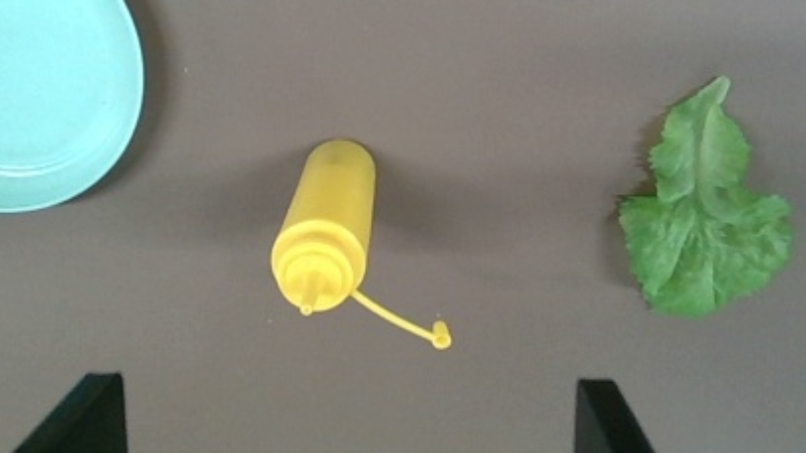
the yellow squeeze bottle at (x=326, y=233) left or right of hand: left
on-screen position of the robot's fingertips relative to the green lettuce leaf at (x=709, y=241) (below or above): below
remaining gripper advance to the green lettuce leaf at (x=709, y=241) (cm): 35.4
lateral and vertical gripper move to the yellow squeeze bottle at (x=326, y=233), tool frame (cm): left by 2.7, down by 2.3
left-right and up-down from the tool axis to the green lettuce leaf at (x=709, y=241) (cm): right by 22.1, down by 6.7
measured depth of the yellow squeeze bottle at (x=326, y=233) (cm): 38.1
